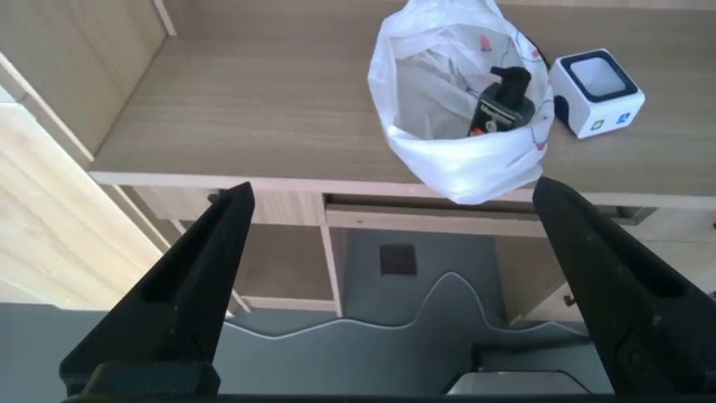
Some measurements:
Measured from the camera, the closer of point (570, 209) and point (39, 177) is point (570, 209).
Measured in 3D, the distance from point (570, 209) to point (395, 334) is 104.7 centimeters.
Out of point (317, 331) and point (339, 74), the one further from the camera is point (317, 331).
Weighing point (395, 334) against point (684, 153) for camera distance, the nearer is point (684, 153).
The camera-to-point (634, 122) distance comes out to 56.9 centimeters.
